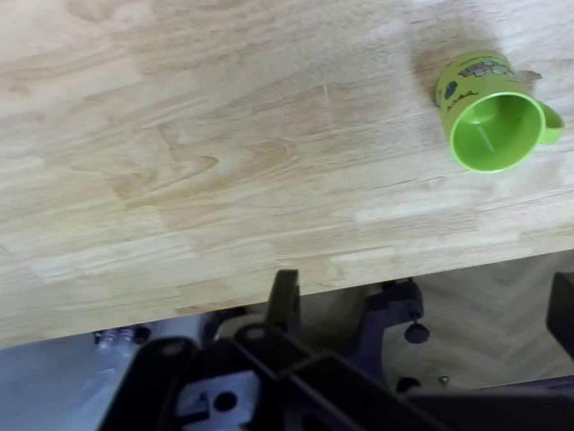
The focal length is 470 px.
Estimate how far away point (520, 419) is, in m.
0.089
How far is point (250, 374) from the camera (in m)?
0.108
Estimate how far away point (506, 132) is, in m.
0.483
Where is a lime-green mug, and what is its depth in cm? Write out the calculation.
Location: (497, 122)
Endpoints: (445, 69), (525, 156)
Size in pixels = sqrt((525 - 445)^2 + (156 - 69)^2) = 118 px
Physical size: about 11.9 cm
Distance from the camera = focal length * physical size / size in pixels = 470 * 11.9 / 118 = 47.4 cm
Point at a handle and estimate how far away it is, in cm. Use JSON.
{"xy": [554, 123], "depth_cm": 46.4}
